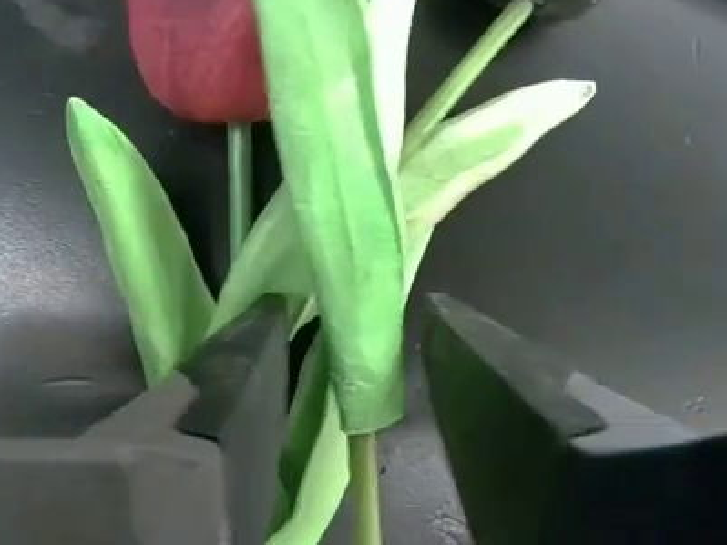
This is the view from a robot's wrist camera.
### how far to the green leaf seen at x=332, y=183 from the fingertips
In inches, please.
1.3 in.

